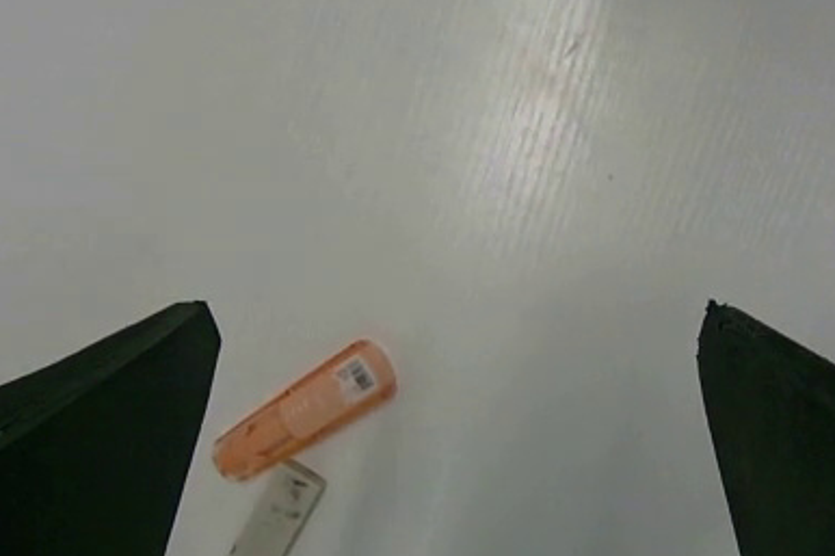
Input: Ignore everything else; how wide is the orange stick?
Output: 2.5 centimeters
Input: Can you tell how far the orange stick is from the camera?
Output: 35.5 centimeters
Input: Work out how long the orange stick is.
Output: 8.8 centimeters
